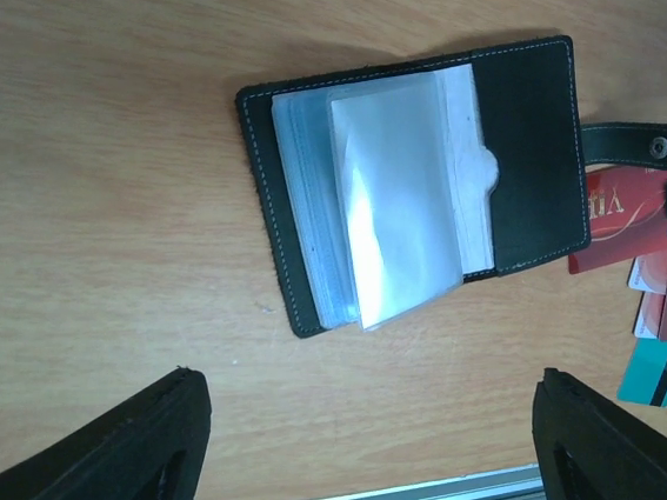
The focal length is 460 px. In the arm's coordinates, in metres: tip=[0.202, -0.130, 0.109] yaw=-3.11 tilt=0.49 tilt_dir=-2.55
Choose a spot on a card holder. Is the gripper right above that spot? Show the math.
Card holder: at (521, 88)
Where the gripper would land: (267, 269)
Gap right in the image ≈ 0.114 m
Gap up in the image ≈ 0.075 m
Image right, in the arm's axes = (cos(yaw), sin(yaw)) = (cos(-3.11), sin(-3.11)) = (-1.000, -0.032)
Image up, in the arm's axes = (-sin(yaw), cos(yaw)) = (0.032, -1.000)
Move = gap right × image right + gap up × image up = 0.114 × (-1.000, -0.032) + 0.075 × (0.032, -1.000) = (-0.112, -0.079) m
Target = tip + move = (0.202, -0.130) + (-0.112, -0.079) = (0.090, -0.209) m
Length of the move = √((-0.112)² + (-0.079)²) = 0.137 m
Lined up (within 0.02 m)? 0.137 ≥ 0.02, so no
